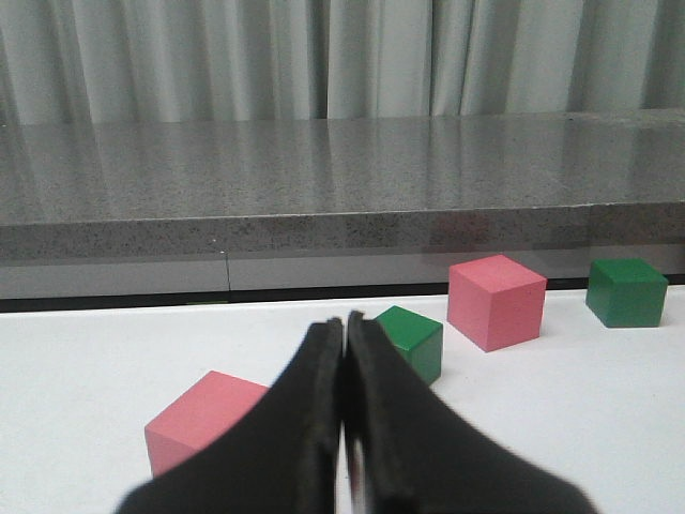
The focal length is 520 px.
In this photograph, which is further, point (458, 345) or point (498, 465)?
point (458, 345)

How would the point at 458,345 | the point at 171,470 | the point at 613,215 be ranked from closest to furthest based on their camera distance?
the point at 171,470 → the point at 458,345 → the point at 613,215

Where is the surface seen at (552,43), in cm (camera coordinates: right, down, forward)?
(44.3, -40.1, 112.0)

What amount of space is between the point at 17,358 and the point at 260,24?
2.727ft

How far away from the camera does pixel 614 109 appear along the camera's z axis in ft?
3.754

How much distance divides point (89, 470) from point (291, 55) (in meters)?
0.923

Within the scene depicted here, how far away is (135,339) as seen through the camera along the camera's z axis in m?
0.493

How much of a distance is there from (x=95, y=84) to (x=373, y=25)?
57.5 cm

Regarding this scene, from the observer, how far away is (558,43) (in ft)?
3.656

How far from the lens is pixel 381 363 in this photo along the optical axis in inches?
3.80

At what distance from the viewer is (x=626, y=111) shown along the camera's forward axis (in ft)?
3.593

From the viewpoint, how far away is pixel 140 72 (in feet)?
3.603

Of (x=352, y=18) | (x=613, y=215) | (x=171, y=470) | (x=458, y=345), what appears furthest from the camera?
(x=352, y=18)

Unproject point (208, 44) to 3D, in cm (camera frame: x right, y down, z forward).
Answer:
(-28.1, -39.2, 109.6)

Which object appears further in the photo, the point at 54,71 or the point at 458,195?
the point at 54,71

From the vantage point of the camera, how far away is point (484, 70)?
1.121m

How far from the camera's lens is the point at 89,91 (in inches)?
41.76

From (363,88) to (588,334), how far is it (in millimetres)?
796

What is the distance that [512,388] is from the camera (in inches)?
16.51

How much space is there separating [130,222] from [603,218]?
1.557 ft

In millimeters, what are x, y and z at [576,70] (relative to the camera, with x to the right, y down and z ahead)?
(506, -354, 1151)

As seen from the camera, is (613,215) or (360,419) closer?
(360,419)

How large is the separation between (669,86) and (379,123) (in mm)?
679
